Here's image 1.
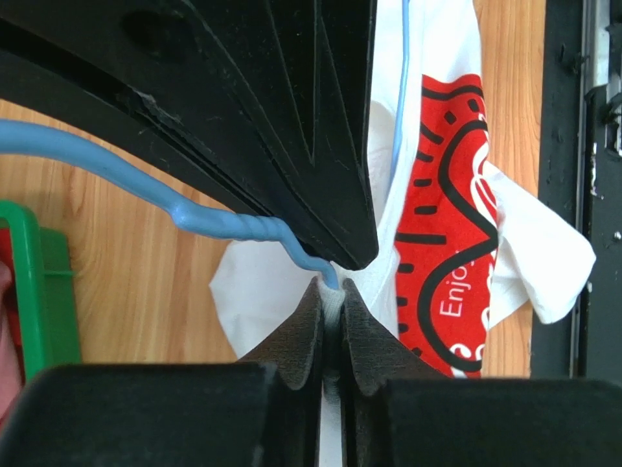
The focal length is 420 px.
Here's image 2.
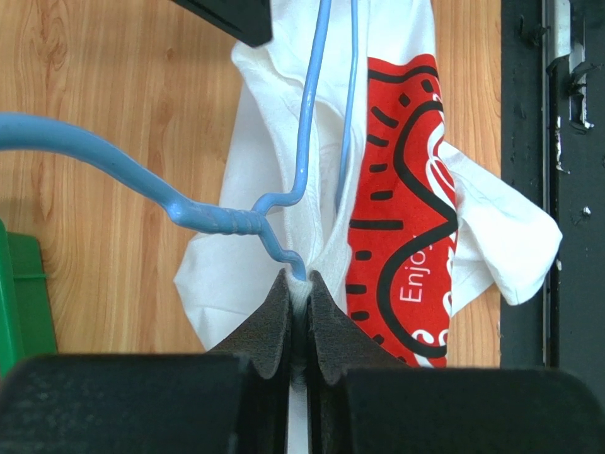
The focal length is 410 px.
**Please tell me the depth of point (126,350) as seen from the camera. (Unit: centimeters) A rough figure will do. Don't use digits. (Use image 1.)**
thirty-three centimetres

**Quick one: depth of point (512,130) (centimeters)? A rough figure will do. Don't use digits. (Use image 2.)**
thirty-two centimetres

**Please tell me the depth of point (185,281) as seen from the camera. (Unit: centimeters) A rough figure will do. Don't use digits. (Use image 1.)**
thirty-three centimetres

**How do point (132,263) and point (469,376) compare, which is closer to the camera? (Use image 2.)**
point (469,376)

